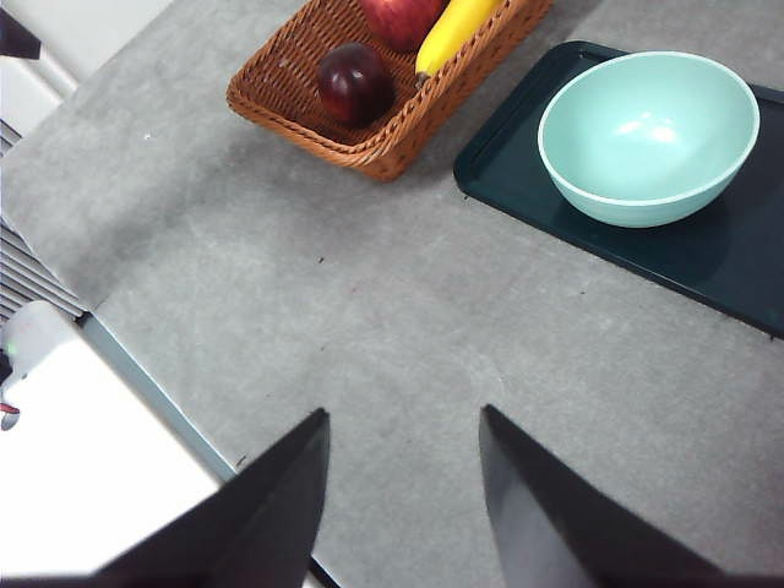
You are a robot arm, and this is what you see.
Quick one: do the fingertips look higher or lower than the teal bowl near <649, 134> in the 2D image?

Lower.

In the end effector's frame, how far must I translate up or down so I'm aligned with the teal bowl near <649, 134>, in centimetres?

Up: 3.6 centimetres.

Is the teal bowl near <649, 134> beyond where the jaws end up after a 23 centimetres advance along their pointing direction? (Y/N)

Y.

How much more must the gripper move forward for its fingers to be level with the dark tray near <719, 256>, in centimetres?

21.2 centimetres.

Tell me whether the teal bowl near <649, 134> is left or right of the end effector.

Right.

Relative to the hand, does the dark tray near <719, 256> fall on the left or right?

Right.

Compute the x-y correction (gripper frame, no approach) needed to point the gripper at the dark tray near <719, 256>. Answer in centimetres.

Right: 18.9 centimetres; down: 2.8 centimetres.

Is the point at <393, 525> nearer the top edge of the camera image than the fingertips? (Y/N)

N.

